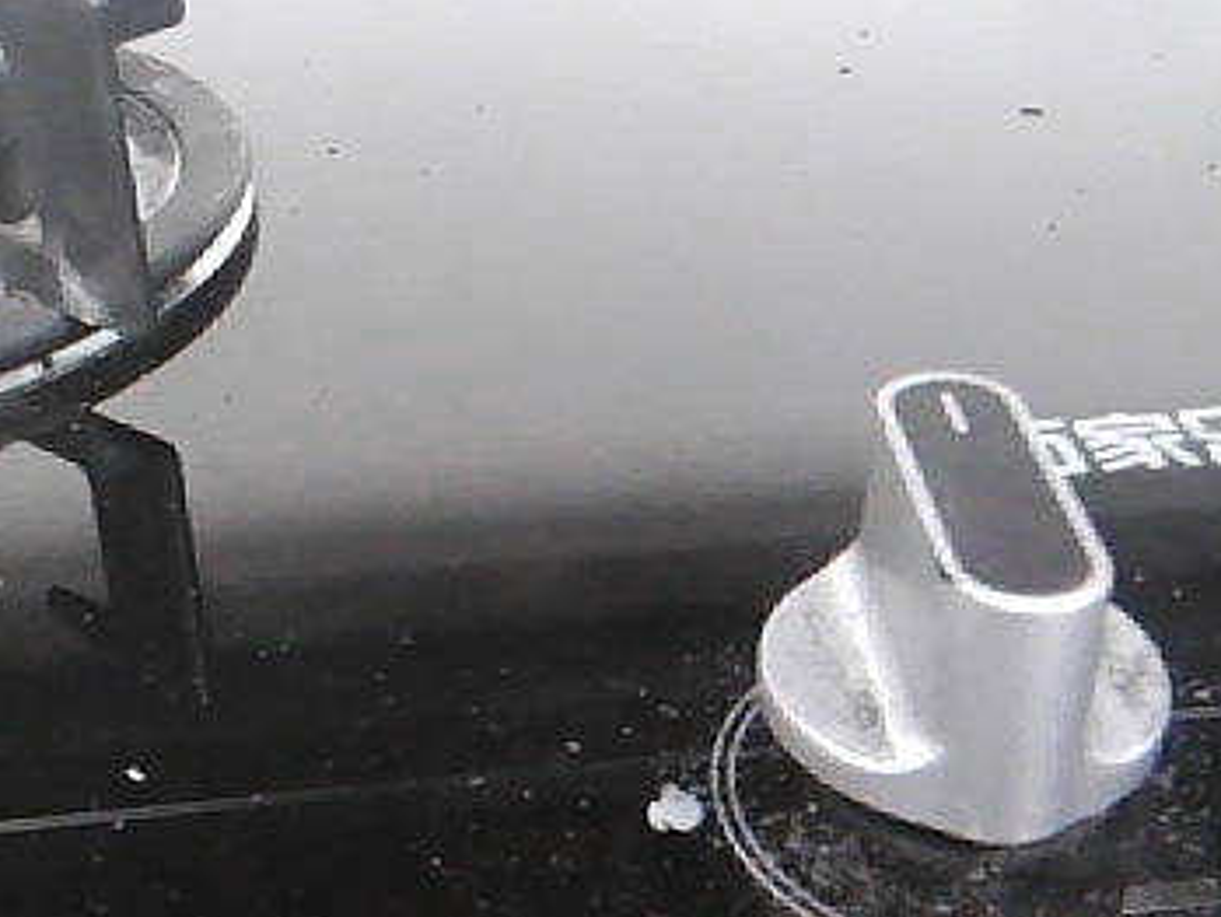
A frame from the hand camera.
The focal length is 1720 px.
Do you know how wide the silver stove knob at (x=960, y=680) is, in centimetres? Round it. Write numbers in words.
four centimetres
